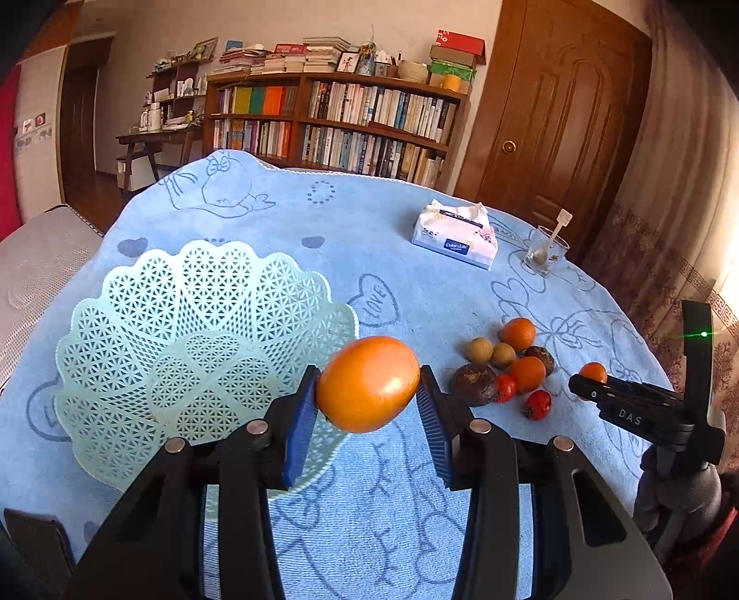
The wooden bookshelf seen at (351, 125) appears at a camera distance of 122.1 cm.
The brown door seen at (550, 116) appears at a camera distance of 96.7 cm.
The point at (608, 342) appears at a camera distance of 33.4 cm.
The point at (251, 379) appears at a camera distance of 19.8 cm.
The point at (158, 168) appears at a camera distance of 217.3 cm.
